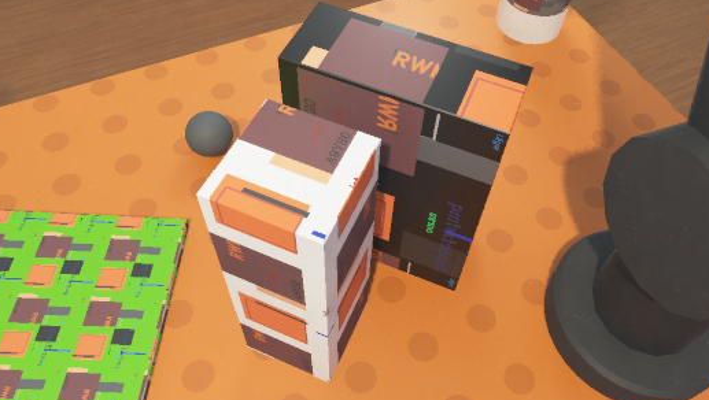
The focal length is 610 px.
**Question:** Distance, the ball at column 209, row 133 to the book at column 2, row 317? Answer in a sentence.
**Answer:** It comes to 21.2 centimeters.

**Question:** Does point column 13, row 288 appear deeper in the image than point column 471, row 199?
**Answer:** yes

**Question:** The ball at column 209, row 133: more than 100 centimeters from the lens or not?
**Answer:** no

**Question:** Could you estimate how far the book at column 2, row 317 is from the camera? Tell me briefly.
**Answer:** About 47.7 centimeters.

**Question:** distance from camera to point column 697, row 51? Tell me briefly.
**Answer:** Roughly 183.7 centimeters.

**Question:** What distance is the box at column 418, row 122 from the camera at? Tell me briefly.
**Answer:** Approximately 36.0 centimeters.

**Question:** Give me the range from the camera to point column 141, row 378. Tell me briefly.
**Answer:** Maybe 45.3 centimeters.

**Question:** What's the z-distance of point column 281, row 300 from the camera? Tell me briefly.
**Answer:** Estimated at 37.0 centimeters.

